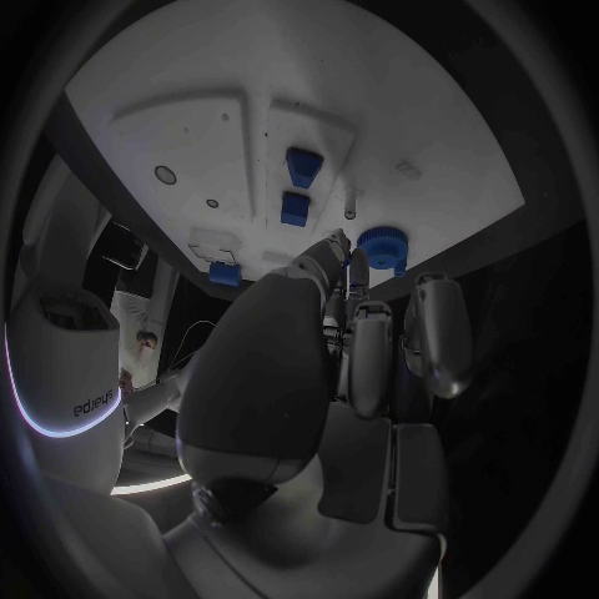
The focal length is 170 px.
- How far is the point at (x=281, y=204) from where the picture was taken? Tell me briefly.
- That's 13.8 cm.
- Find the depth of the round blue knob at (x=383, y=245). Tell me briefly.
- I'd say 16.3 cm.
- Guess how far the point at (x=266, y=253) is from the lens. Tell me briefly.
- I'd estimate 24.1 cm.
- From where this photo was taken, how far away is the point at (x=427, y=146)? Tell me briefly.
- The depth is 7.4 cm.
- If I drew a straight line from the round blue knob at (x=383, y=245) to the point at (x=266, y=253), how long would it be? Tell me briefly.
- I get 15.9 cm.
- In the actual world, the point at (x=414, y=210) is how far from the point at (x=316, y=195)? Tell me briefly.
- It's about 9.0 cm.
